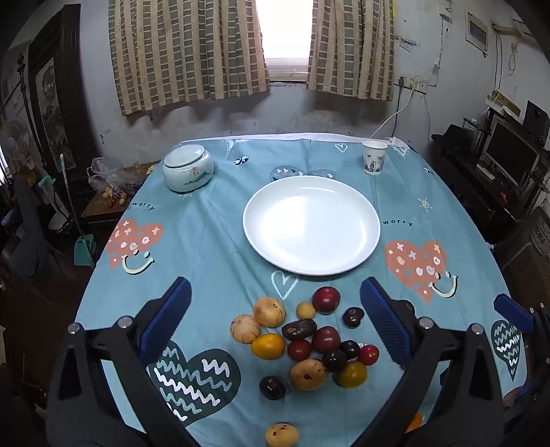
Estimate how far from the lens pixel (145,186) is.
~50.0 cm.
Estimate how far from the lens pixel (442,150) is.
~96.8 cm.
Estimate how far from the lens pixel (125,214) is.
~42.4 cm.
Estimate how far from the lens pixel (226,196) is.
~47.4 cm.
